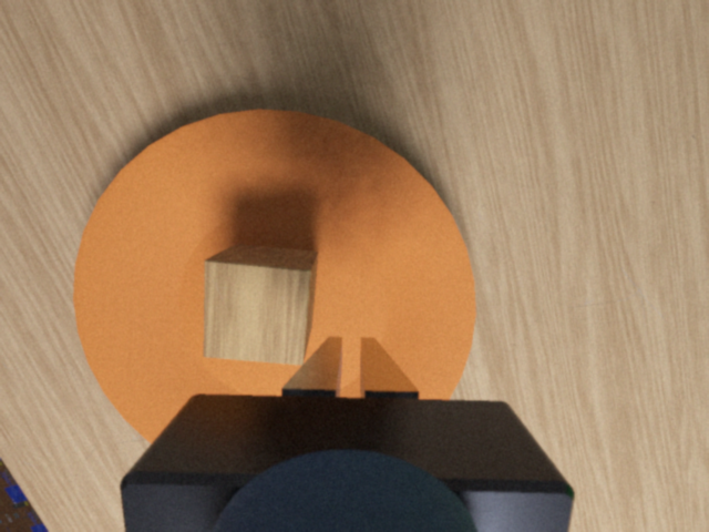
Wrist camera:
<question>What's the difference between how far point column 83, row 460 is and how far the plate at column 277, row 202 is from the camera? In centimetres, please. A rough figure will do.</question>
<answer>roughly 4 cm</answer>
<question>What's the difference between how far point column 207, row 386 is and how far the block at column 259, row 304 is from the camera? In centimetres, please. A rough figure will do.</question>
<answer>roughly 6 cm</answer>
<question>How far is it from the plate at column 277, row 202 over to the block at column 259, row 304? In centimetres, please. A rough figure will do.</question>
<answer>roughly 7 cm</answer>
<question>Report the depth value at point column 142, row 248. In centimetres, please. A rough figure will do.</question>
<answer>roughly 20 cm</answer>
<question>What depth does the camera see point column 91, row 147 at? In centimetres, please. A rough figure will do.</question>
<answer>roughly 20 cm</answer>
<question>Tell me the distance between the camera and point column 692, row 132. In centimetres, please. A rough figure will do.</question>
<answer>roughly 21 cm</answer>
<question>More than 50 cm between the camera and point column 597, row 242?</question>
<answer>no</answer>
<question>Can you estimate how far point column 91, row 147 is from point column 142, row 248? In centimetres, please. A rough figure will do.</question>
<answer>roughly 7 cm</answer>
